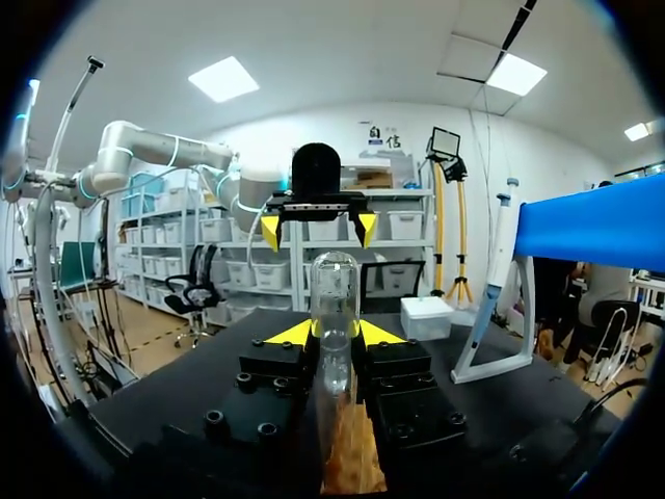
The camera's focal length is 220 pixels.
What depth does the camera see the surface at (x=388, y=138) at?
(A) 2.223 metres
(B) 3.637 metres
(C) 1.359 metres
A
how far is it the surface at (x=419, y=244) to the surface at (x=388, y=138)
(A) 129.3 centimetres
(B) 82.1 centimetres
A
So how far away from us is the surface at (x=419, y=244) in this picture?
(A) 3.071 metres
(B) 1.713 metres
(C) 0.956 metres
B
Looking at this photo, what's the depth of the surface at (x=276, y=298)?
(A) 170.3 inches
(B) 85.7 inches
B
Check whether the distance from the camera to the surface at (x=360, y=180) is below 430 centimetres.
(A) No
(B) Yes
B
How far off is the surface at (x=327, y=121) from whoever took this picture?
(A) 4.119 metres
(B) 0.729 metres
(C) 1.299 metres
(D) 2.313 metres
D
